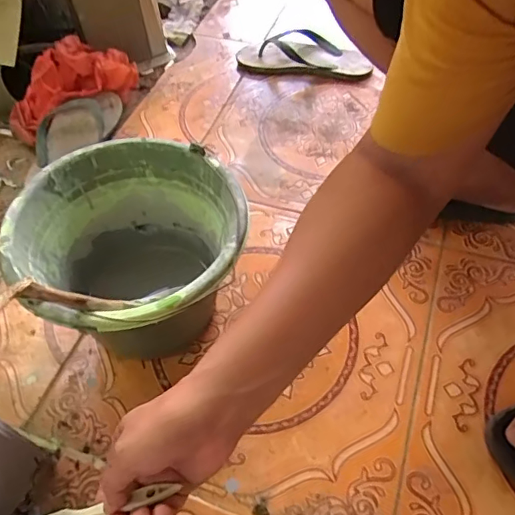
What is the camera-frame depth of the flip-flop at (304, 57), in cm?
93.2
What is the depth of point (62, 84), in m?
0.828
